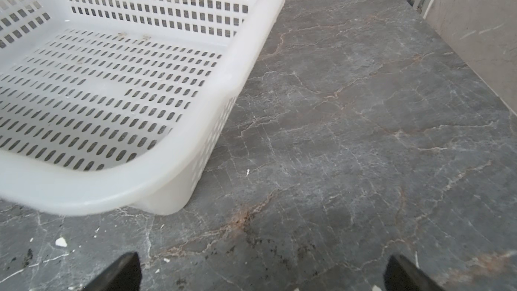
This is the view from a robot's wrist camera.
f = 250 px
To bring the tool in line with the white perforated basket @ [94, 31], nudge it left.
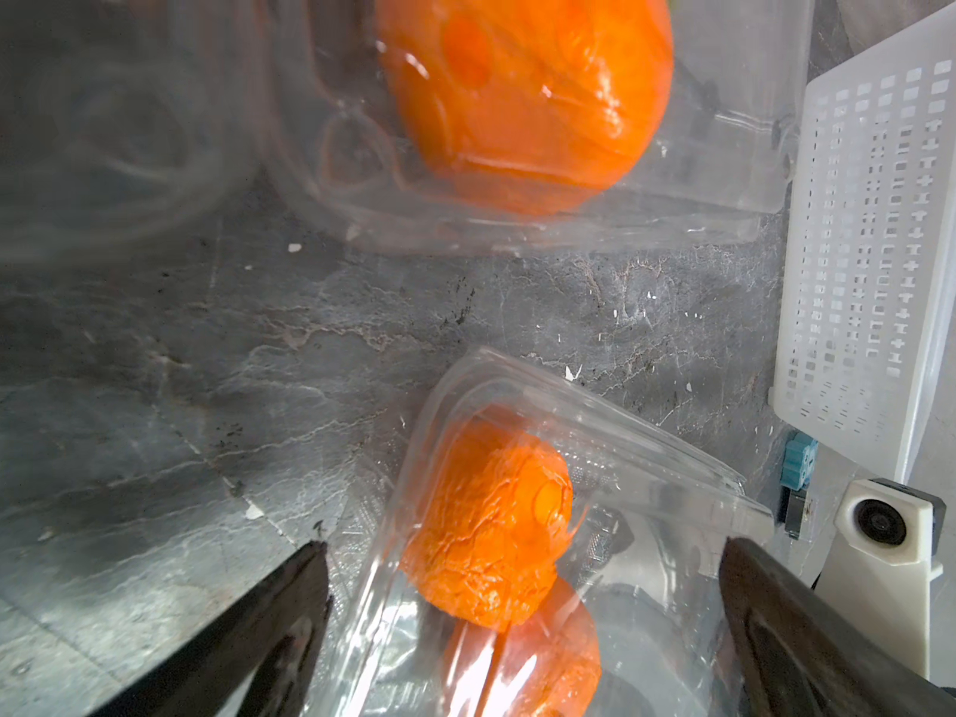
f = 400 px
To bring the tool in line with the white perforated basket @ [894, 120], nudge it right.
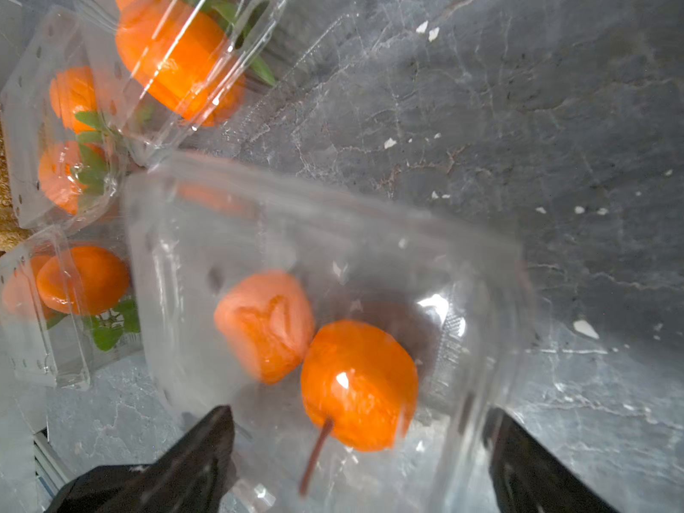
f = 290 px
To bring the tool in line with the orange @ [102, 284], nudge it left.
